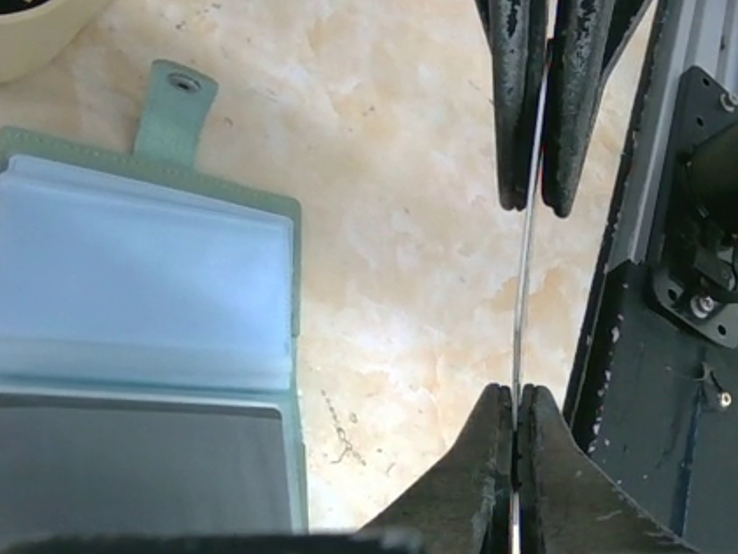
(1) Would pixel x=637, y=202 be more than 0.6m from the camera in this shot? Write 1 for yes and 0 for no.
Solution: 0
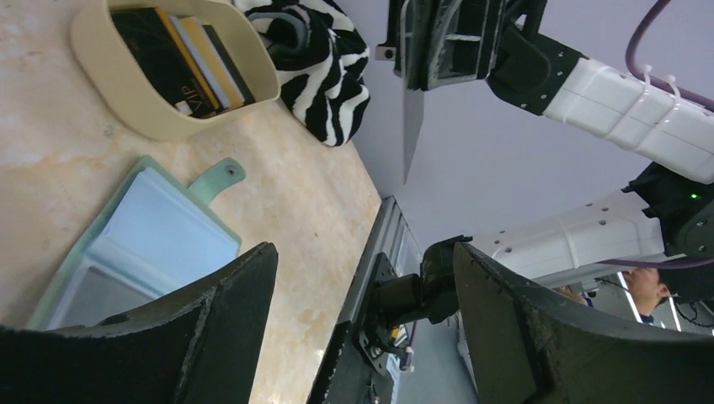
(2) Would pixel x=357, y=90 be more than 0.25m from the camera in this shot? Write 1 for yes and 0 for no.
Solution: 1
